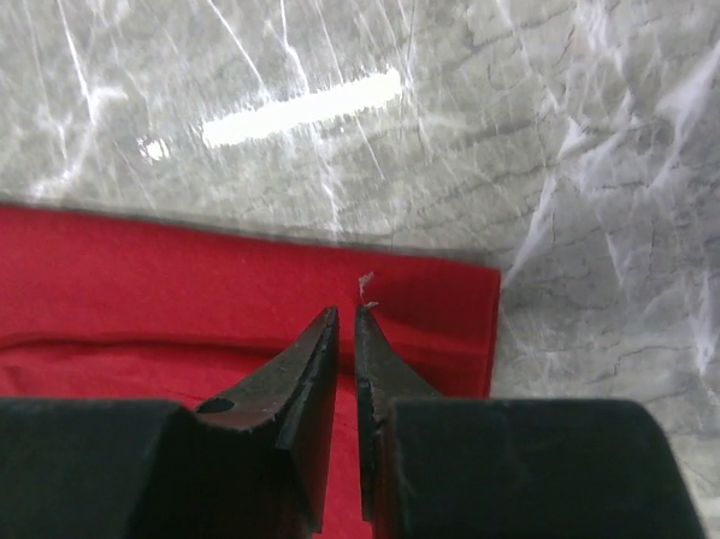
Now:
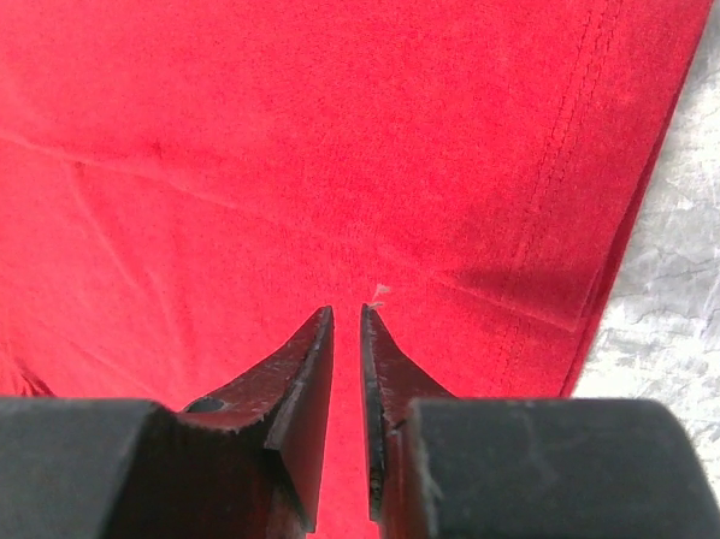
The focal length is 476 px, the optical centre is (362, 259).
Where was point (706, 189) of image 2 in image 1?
hidden
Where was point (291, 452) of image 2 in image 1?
on the gripper
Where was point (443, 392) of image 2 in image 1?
on the gripper
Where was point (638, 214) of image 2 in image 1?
hidden
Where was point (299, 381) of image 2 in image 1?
on the gripper
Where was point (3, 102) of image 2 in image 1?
out of view
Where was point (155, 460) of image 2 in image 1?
on the gripper
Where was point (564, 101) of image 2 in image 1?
hidden
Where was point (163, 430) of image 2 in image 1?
on the gripper
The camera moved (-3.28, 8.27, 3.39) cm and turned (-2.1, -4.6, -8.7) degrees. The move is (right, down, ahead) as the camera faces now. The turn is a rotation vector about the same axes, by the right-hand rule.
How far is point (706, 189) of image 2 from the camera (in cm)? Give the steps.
In image 1: hidden, so can't triangulate
Depth by eye ≈ 12.8 cm
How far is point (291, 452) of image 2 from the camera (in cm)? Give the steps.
In image 1: it moves with the camera, so can't triangulate
Depth by eye ≈ 7.6 cm
